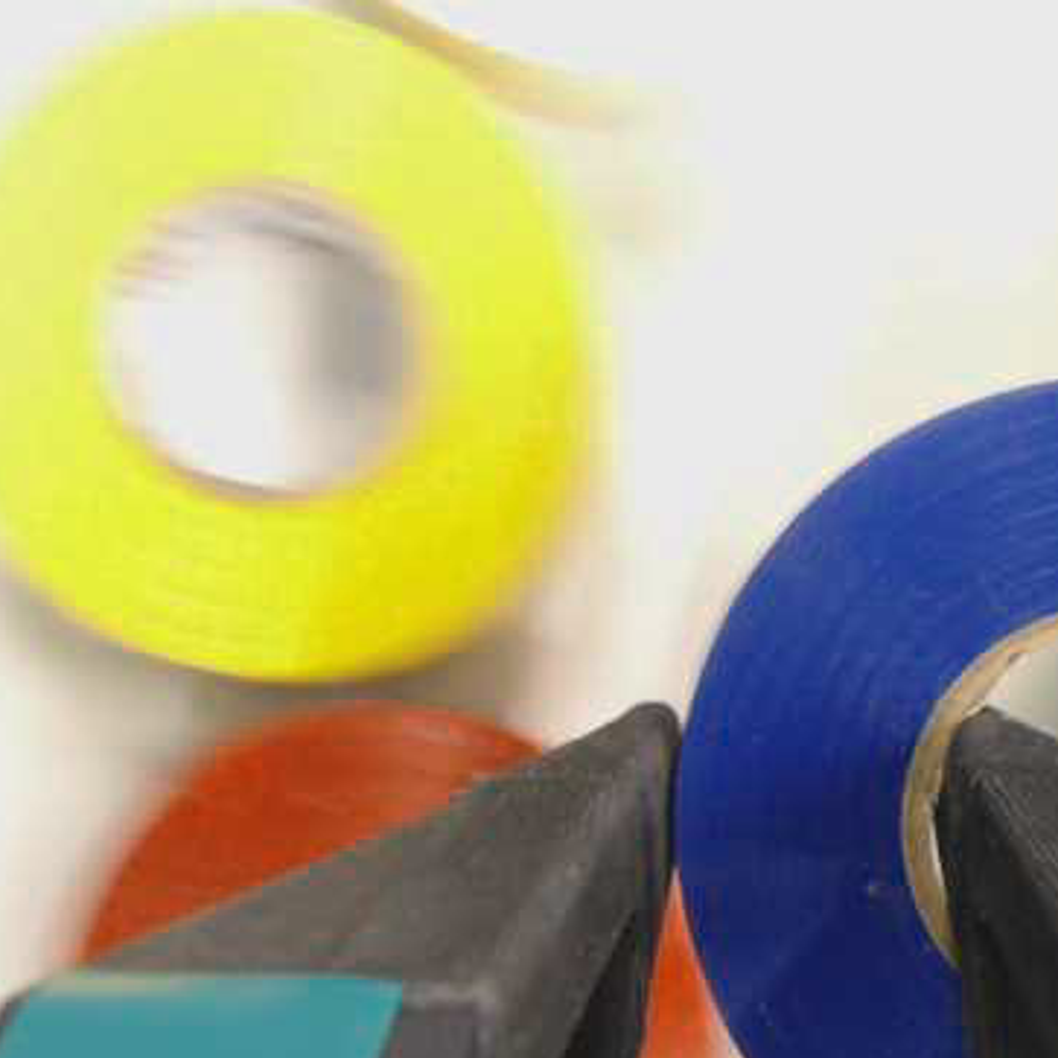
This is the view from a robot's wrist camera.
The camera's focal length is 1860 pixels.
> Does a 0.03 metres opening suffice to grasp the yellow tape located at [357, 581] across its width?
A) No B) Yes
A)
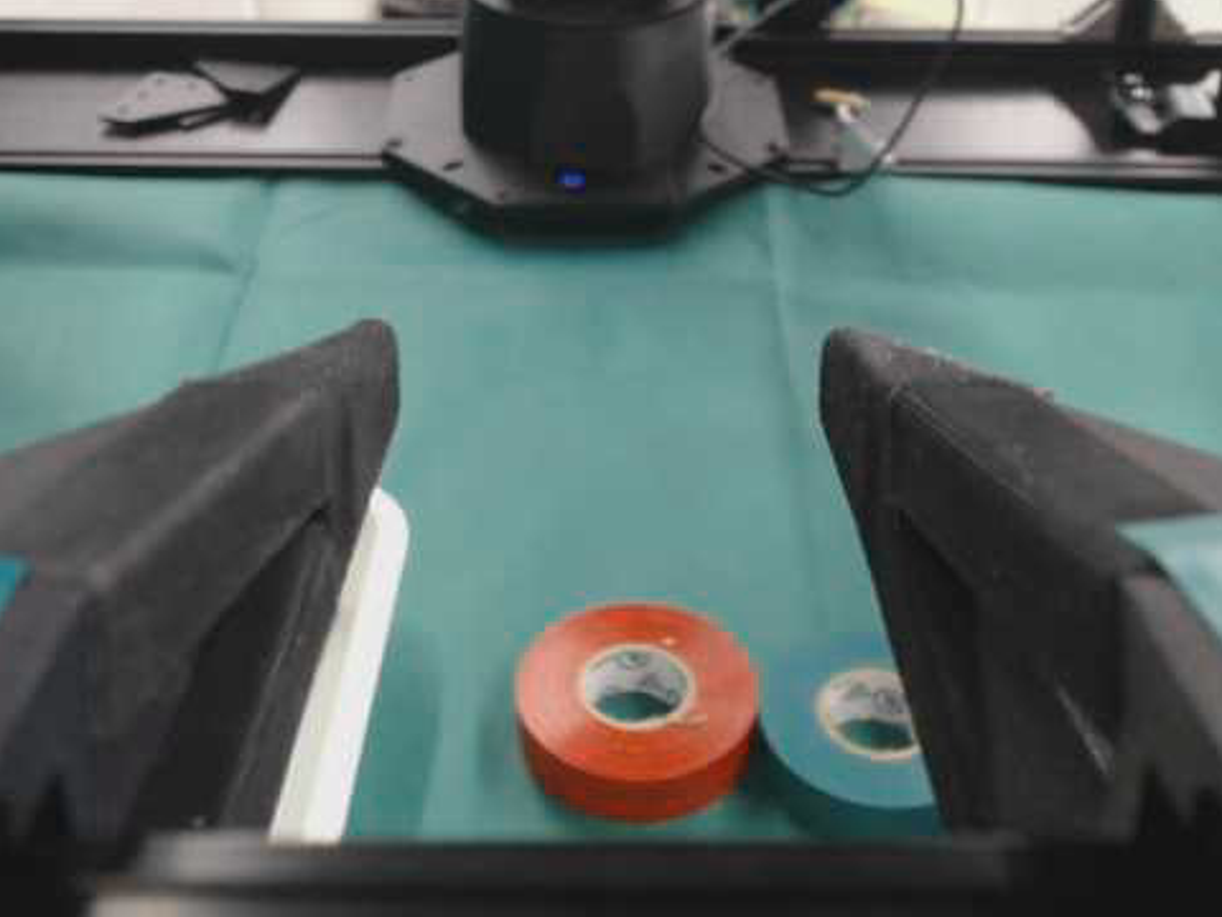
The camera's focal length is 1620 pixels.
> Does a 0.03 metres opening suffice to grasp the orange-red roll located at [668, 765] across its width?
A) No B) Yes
A)
